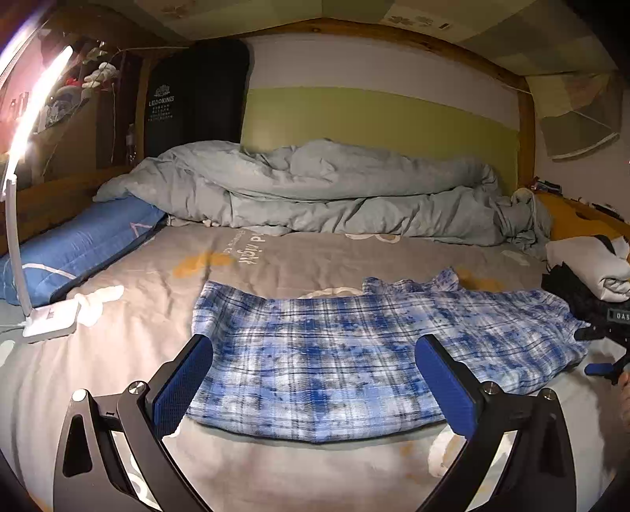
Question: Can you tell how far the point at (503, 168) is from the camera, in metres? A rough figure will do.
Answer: 0.93

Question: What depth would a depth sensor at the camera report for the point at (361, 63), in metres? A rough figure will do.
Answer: 0.78

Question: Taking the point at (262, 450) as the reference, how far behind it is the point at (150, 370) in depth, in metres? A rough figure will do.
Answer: 0.06

